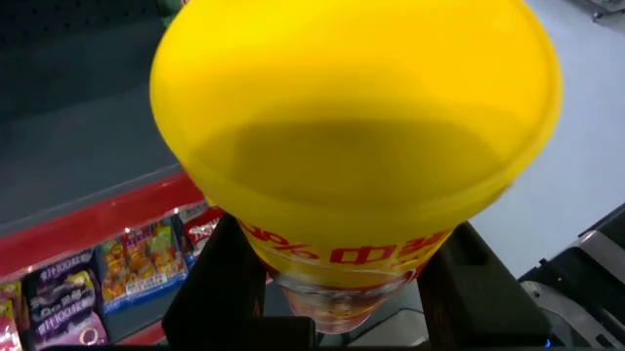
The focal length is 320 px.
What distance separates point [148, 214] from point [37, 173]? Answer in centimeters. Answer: 11.4 centimeters
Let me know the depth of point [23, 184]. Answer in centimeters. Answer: 30.3 centimeters
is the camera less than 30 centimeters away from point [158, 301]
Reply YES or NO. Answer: NO
